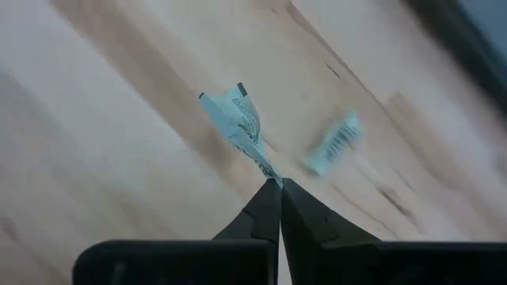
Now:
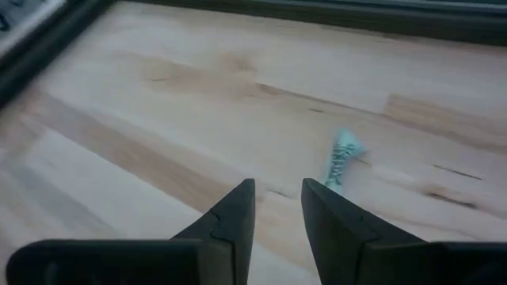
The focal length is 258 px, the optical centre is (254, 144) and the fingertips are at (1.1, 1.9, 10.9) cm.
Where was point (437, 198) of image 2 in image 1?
[386, 198]
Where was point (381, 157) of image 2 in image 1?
[366, 149]
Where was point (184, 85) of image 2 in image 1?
out of view
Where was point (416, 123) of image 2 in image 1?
[401, 128]
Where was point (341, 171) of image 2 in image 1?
[338, 151]
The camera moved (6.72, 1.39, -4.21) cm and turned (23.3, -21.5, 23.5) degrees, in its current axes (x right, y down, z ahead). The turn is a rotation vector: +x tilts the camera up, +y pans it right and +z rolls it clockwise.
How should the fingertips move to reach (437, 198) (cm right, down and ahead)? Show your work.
Match in image 1: (386, 198)
Lens distortion: small
With the camera's turn undone = (386, 198) rotated by (-23.3, 21.5, -23.5) degrees = (638, 246)
Shift in x = 638 - 437 = 201 px
Pixels from centre = 638 - 254 = 384 px
Depth = (focal length * move right - pixels from centre * move ahead) / shift = (258 * 6.72 - 384 * (-4.21)) / 201 = (1733.76 - (-1616.64)) / 201 = 3350.4 / 201 = 16.7 cm
Right of the camera ~ 12.0 cm
Down from the camera ~ 3.5 cm
From the fingertips = (right, down, depth) - fingertips = (12.0, 3.5, 16.7) - (1.1, 1.9, 10.9) = (10.9, 1.6, 5.8) cm
Between the fingers? no
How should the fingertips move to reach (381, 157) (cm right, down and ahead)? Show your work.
Match in image 1: (366, 149)
Lens distortion: small
With the camera's turn undone = (366, 149) rotated by (-23.3, 21.5, -23.5) degrees = (538, 187)
Shift in x = 538 - 381 = 157 px
Pixels from centre = 538 - 254 = 284 px
Depth = (focal length * move right - pixels from centre * move ahead) / shift = (258 * 6.72 - 284 * (-4.21)) / 157 = (1733.76 - (-1195.64)) / 157 = 2929.4 / 157 = 18.7 cm
Right of the camera = (x - centre x) * depth / focal length = (381 - 254) * 18.7 / 258 = 9.2 cm
Down from the camera = (y - centre y) * depth / focal length = (157 - 144) * 18.7 / 258 = 0.9 cm
From the fingertips = (right, down, depth) - fingertips = (9.2, 0.9, 18.7) - (1.1, 1.9, 10.9) = (8.1, -1.0, 7.8) cm
Between the fingers? no
